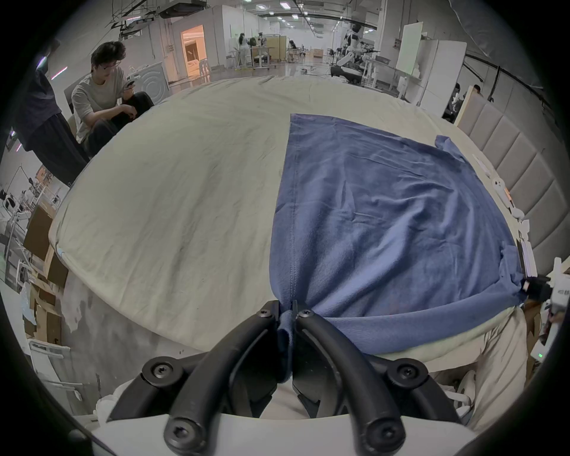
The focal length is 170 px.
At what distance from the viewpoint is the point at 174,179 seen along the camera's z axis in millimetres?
234

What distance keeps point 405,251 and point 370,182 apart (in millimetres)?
117

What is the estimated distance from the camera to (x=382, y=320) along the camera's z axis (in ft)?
0.404

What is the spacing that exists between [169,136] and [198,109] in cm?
17.8

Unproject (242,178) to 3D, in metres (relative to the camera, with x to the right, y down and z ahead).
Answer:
(-0.060, -0.071, 0.230)

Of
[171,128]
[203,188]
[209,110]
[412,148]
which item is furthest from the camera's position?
[209,110]

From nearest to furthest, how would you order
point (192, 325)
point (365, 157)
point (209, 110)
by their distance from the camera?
point (192, 325) < point (365, 157) < point (209, 110)

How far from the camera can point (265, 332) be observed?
0.241 ft

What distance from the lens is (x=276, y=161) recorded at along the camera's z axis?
9.89 inches

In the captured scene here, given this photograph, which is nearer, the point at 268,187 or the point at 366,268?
the point at 366,268

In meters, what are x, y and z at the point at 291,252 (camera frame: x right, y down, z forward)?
(0.006, 0.024, 0.167)

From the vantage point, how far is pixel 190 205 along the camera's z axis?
206 millimetres

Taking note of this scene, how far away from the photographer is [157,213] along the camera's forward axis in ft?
0.654

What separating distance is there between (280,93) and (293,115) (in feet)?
0.764

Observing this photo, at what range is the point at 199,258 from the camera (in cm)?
17.0

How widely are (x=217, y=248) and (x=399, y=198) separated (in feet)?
0.862

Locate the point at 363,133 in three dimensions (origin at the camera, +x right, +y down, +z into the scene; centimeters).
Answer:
(17.8, -21.7, 31.7)

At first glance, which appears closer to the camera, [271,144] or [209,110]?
[271,144]

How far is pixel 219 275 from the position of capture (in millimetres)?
162

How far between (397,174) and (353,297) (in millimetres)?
239

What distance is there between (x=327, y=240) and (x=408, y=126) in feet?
1.787

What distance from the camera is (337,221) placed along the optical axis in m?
0.192

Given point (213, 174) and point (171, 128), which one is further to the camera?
point (171, 128)
